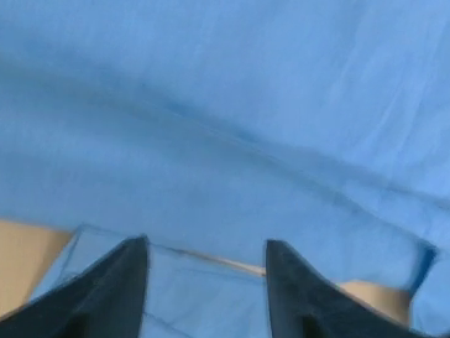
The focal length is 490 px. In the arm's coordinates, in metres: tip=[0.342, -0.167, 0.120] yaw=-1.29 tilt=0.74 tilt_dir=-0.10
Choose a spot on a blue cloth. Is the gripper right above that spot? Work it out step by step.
Blue cloth: pixel (362, 77)
Spot straight below the gripper: (150, 188)
Offset right in the picture ≈ 0.118 m
Offset up in the picture ≈ 0.053 m
Picture right, in the arm's axes = (cos(yaw), sin(yaw)) = (cos(-1.29), sin(-1.29)) = (0.277, -0.961)
Picture up, in the arm's axes = (-sin(yaw), cos(yaw)) = (0.961, 0.277)
Move = offset right × picture right + offset up × picture up = 0.118 × (0.277, -0.961) + 0.053 × (0.961, 0.277) = (0.084, -0.099) m
Target = tip + move = (0.342, -0.167) + (0.084, -0.099) = (0.426, -0.266) m
Distance to move = √(0.084² + (-0.099)²) = 0.130 m
Lined up (within 0.02 m)? 0.130 ≥ 0.02, so no
